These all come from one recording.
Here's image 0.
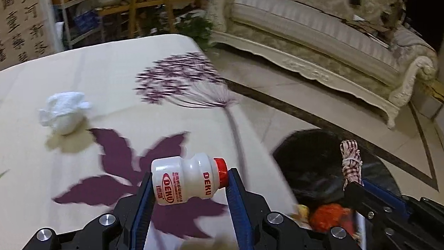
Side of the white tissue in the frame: left.
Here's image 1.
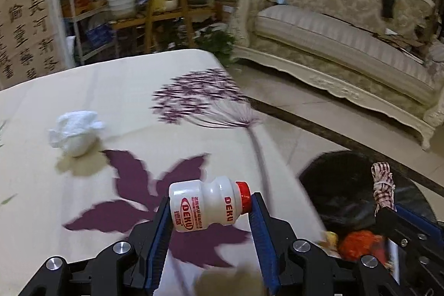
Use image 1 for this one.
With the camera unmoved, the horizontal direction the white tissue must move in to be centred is right.
